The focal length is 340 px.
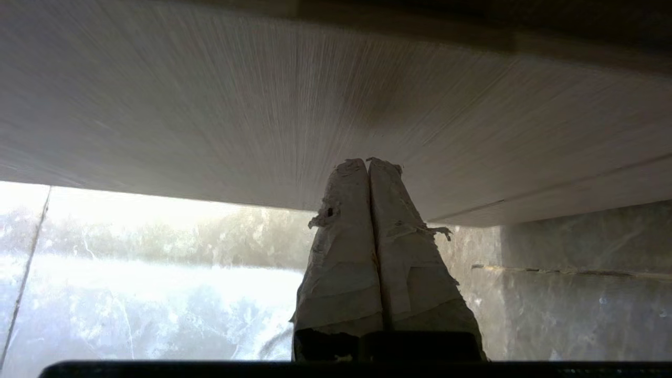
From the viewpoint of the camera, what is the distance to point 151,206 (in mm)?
508

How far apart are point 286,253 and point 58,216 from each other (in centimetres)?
33.5

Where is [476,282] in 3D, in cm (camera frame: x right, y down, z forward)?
(15.4, 10.3, 37.7)

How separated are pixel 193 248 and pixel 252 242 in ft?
0.28

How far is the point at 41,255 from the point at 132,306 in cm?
14.8

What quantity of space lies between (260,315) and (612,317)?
1.362 feet

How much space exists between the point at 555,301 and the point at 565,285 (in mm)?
18

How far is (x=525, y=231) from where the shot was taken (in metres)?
0.30

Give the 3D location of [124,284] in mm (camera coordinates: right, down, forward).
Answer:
(-305, 135, 481)

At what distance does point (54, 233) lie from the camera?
0.48m

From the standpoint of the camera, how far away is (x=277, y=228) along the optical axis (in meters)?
0.52

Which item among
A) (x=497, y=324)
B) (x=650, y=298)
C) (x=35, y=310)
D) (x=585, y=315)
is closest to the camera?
(x=650, y=298)

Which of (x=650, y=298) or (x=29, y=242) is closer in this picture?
(x=650, y=298)

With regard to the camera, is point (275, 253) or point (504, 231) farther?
point (275, 253)

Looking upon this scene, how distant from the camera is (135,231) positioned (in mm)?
499

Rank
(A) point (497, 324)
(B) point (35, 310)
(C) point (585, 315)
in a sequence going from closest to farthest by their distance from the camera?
(C) point (585, 315), (A) point (497, 324), (B) point (35, 310)

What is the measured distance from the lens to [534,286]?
282 mm

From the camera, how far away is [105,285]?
1.567ft

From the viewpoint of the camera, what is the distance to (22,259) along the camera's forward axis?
472 millimetres

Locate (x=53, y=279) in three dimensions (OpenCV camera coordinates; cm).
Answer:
(-39.9, 12.6, 47.1)

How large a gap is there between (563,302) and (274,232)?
0.38 metres

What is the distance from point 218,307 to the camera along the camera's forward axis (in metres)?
0.49

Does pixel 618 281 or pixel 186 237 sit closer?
pixel 618 281
